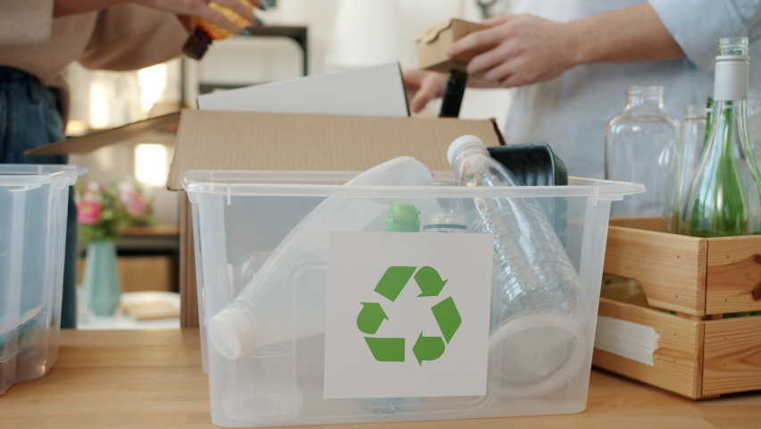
Operator: For the clear glass bottle at (646, 156), is its width over 5cm?
Robot: yep
Operator: Where along the depth axis is the brown cardboard at (280, 153), counting from the camera (centimeters)?
Robot: about 91.0cm
Operator: Depth-wise, the plastic bottle at (523, 282) or the clear glass bottle at (646, 156): which comes first?
Robot: the plastic bottle
